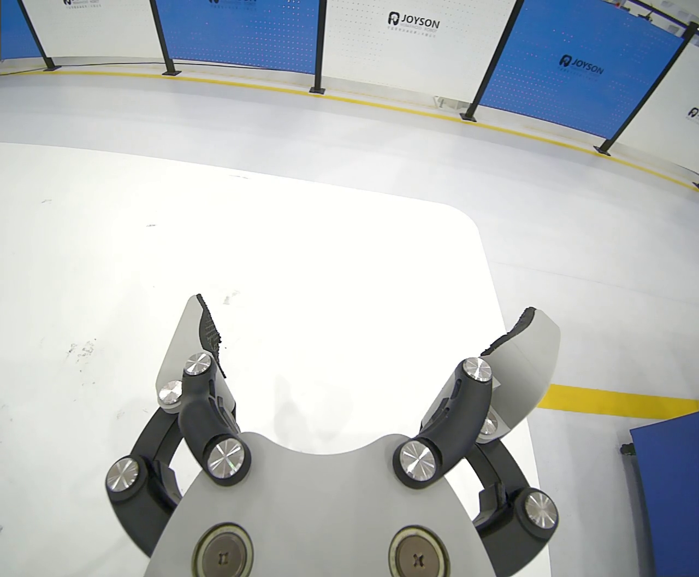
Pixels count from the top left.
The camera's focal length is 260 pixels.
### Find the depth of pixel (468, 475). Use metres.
0.20m.

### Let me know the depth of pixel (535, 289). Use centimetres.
125cm.

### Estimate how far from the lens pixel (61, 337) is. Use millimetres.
244mm.

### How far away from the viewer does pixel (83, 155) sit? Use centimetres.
42cm.

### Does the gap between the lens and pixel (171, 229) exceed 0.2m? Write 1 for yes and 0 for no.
1

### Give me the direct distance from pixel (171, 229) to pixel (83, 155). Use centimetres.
27cm.

